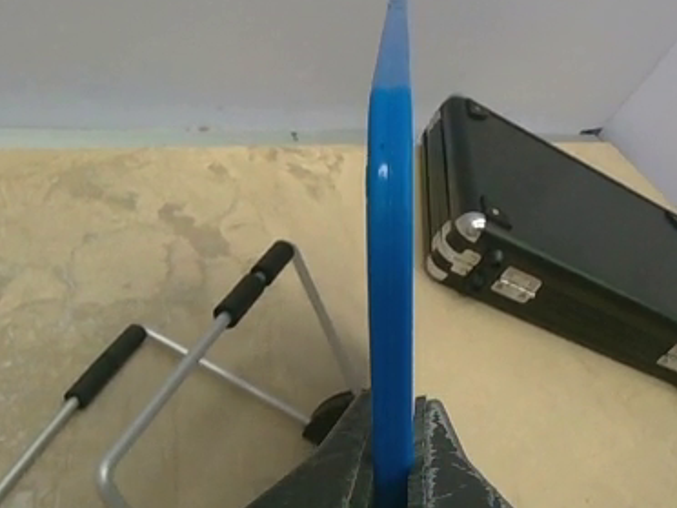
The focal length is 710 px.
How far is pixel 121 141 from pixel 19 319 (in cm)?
16.6

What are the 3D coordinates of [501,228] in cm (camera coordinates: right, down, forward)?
(11.7, -1.8, 50.1)

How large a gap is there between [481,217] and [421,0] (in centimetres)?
20.4

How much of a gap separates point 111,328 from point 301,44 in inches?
10.92

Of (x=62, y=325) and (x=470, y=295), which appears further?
(x=470, y=295)

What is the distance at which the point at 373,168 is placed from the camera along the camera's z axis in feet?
0.287

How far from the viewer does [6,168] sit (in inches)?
16.46

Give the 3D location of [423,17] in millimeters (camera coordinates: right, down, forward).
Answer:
(72, -198, 603)

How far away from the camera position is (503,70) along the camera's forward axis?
2.410 ft

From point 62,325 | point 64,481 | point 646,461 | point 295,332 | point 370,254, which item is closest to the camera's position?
point 370,254

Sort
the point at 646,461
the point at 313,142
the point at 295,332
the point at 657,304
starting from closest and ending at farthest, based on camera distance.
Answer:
the point at 295,332
the point at 646,461
the point at 657,304
the point at 313,142

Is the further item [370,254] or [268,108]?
[268,108]

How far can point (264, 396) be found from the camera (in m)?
0.376

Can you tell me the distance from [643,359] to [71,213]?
439 mm

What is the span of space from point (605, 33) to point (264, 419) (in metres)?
0.645

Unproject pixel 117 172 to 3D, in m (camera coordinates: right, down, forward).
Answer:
(-0.132, -0.049, 0.457)

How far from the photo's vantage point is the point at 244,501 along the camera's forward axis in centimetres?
33.3

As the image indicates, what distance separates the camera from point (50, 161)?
0.436 metres

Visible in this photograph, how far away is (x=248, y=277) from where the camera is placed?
28.6 cm

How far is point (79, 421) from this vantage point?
327 millimetres

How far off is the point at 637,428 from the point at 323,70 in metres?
0.377

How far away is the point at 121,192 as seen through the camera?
44.5 centimetres

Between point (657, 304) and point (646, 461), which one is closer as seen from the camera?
point (646, 461)
